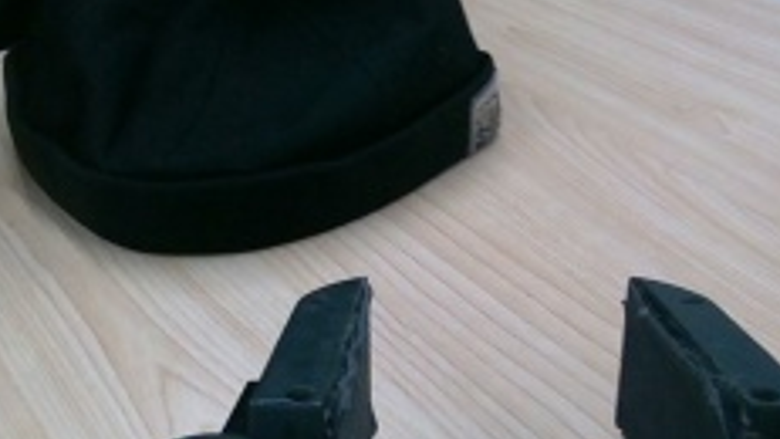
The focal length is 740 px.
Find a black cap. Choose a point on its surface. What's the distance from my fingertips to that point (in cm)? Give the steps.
Where the fingertips would meet: pixel (492, 332), depth ≈ 11.2 cm
Black cap: pixel (244, 72), depth ≈ 28.1 cm
Ahead = object depth - fingertip depth = 28.1 - 11.2 = 16.9 cm
Right of the fingertips ≈ -8.1 cm
Down from the fingertips ≈ -9.0 cm
Straight-line distance = √(ahead² + right² + down²) = √(16.9² + (-8.1)² + (-9.0)²) = 20.8 cm
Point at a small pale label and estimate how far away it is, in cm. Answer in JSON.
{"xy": [487, 113], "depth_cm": 33.2}
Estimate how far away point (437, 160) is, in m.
0.319
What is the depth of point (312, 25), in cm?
28.9
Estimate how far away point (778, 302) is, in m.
0.274
